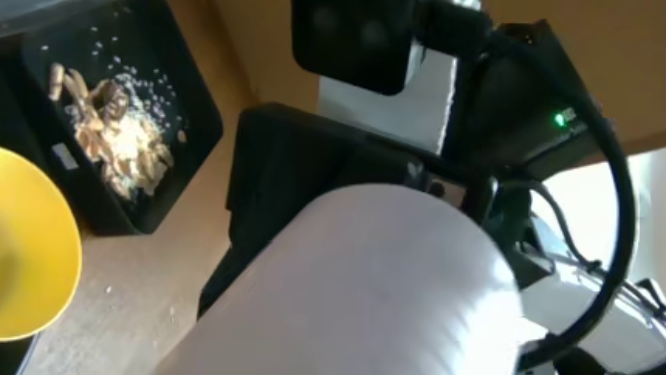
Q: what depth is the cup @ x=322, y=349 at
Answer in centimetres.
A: 8.4 centimetres
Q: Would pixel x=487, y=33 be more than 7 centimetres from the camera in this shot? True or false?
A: True
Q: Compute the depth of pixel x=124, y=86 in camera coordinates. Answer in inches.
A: 21.8 inches
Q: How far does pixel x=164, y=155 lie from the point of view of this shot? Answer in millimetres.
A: 586 millimetres
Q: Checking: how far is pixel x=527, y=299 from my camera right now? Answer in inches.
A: 12.2 inches
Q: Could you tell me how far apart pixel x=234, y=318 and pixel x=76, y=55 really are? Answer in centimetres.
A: 48.5 centimetres
